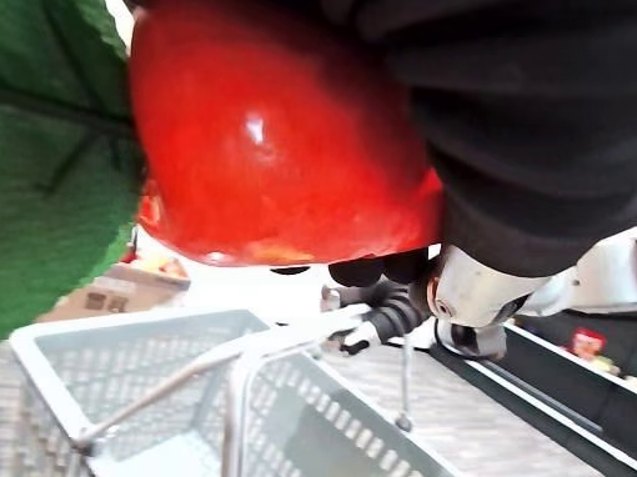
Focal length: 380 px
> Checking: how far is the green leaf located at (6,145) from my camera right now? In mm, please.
57 millimeters.
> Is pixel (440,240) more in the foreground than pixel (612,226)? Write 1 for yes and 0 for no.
0
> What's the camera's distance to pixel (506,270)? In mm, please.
91 millimeters.
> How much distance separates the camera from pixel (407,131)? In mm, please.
82 millimeters.
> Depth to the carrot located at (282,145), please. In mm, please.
70 millimeters.
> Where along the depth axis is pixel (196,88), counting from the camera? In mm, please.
66 millimeters.
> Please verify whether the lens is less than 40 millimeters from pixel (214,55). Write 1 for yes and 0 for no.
0
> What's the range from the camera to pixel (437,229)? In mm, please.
105 millimeters.
